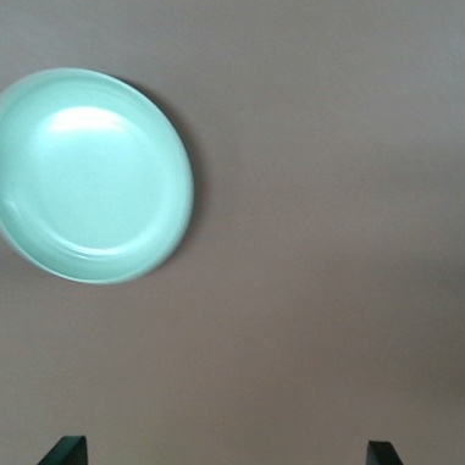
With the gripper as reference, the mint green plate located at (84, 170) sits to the left.
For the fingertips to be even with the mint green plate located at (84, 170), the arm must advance 12.3 inches.
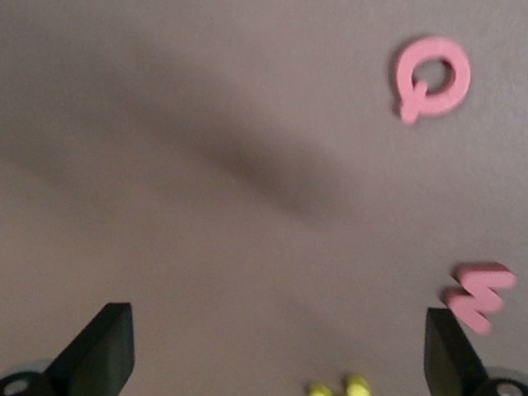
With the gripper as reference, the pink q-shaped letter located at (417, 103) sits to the right.
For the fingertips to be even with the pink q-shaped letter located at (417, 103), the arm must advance 2.3 inches.
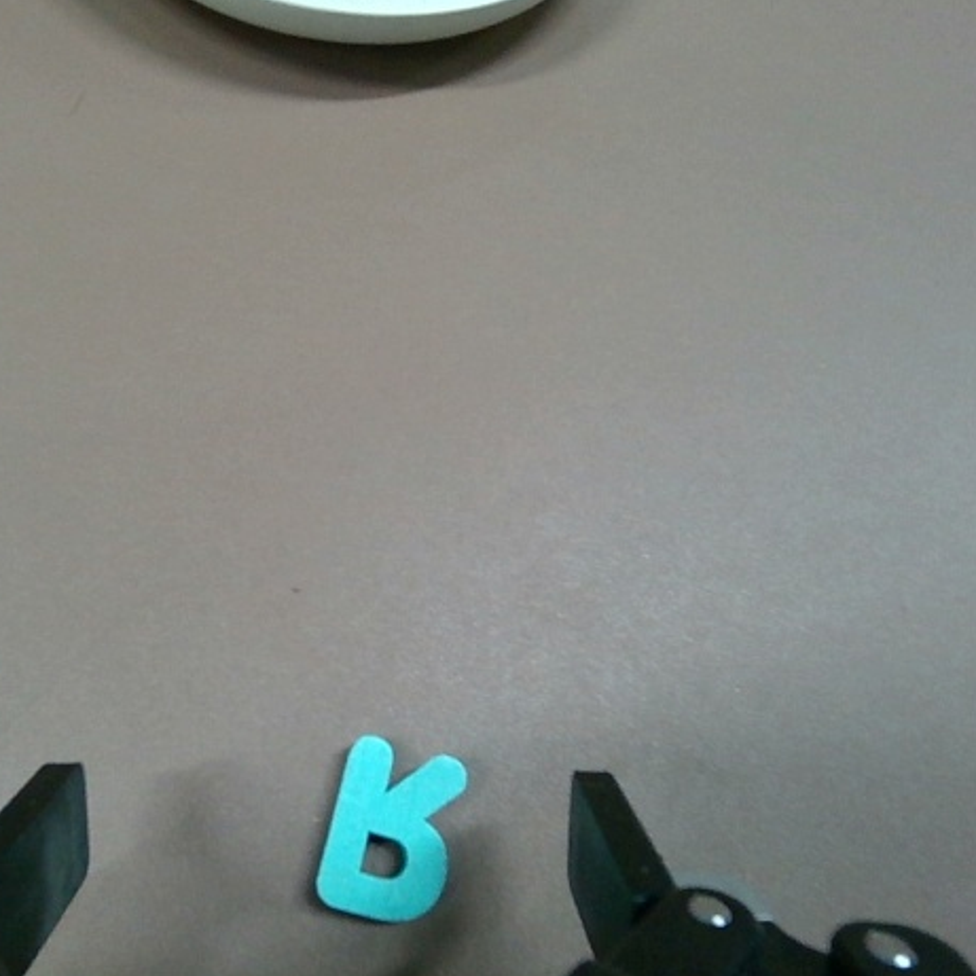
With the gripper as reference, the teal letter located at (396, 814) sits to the right.
